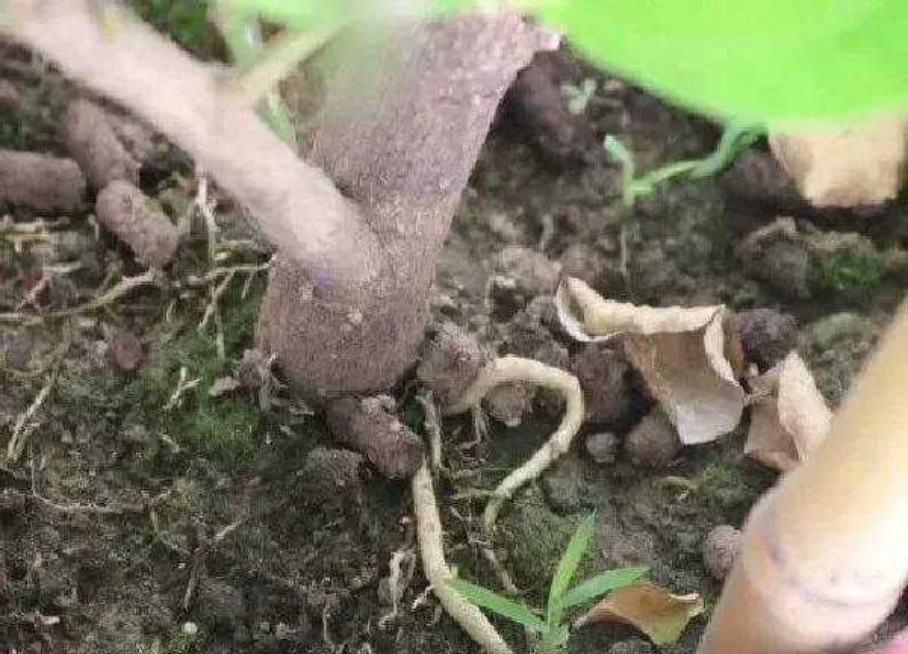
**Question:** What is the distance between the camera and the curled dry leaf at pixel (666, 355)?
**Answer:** approximately 39.0 cm

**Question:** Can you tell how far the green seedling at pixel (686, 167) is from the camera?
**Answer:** approximately 41.2 cm

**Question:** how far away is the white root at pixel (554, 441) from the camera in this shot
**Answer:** approximately 38.2 cm

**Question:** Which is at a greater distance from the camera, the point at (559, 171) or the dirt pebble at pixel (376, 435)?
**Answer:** the point at (559, 171)

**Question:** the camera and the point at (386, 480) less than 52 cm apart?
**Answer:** yes

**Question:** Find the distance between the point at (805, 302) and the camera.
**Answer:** approximately 41.8 cm

